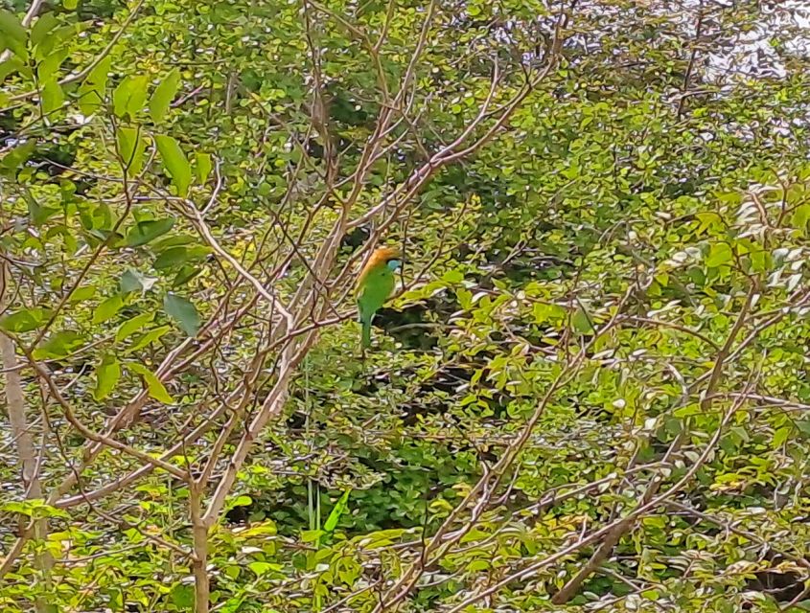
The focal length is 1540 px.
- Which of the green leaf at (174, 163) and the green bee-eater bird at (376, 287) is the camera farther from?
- The green bee-eater bird.
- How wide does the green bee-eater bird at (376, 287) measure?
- About 5.6 centimeters.
